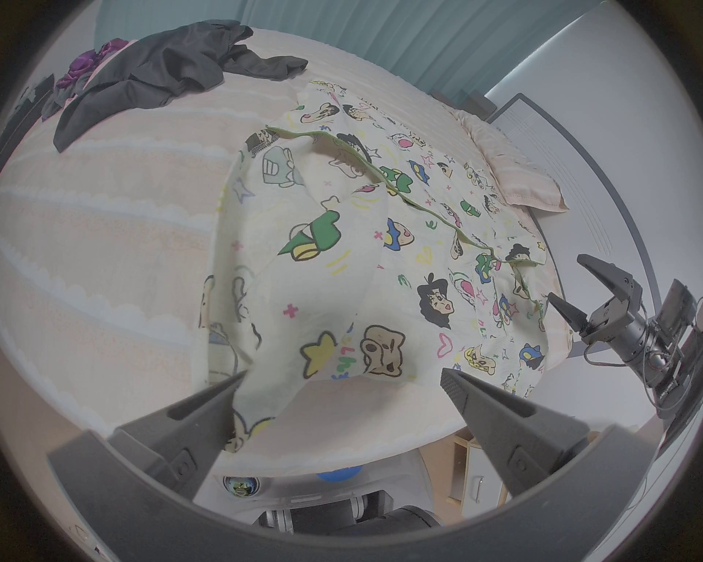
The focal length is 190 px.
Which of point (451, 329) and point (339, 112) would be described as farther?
point (339, 112)

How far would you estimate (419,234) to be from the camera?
197 mm

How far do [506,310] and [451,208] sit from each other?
0.186 metres

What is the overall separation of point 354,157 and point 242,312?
0.182 metres

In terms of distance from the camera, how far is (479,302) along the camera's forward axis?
0.214 m

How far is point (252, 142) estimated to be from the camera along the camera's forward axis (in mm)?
144

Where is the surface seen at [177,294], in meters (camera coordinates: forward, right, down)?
(0.089, -0.104, 0.008)

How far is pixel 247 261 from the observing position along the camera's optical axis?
0.375 ft

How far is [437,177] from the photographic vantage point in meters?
0.280

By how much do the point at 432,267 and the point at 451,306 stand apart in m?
0.046

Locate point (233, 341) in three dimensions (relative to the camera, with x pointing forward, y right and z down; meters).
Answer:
(0.095, -0.068, 0.035)

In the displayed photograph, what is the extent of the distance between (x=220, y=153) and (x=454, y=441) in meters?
1.105

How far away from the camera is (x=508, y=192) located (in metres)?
0.521

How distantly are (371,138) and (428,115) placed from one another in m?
0.507

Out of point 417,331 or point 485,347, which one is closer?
point 417,331

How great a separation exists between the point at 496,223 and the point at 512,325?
0.685 feet

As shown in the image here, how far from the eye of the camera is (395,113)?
343 millimetres

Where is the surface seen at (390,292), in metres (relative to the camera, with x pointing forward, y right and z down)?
(0.149, 0.031, 0.009)

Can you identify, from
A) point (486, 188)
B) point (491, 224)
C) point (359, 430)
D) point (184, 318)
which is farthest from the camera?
point (486, 188)

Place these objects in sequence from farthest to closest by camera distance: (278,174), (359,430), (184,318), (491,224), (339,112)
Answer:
(491,224)
(339,112)
(278,174)
(359,430)
(184,318)

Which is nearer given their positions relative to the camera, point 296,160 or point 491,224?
point 296,160

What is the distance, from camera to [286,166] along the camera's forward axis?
0.143 m

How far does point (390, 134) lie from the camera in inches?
10.16
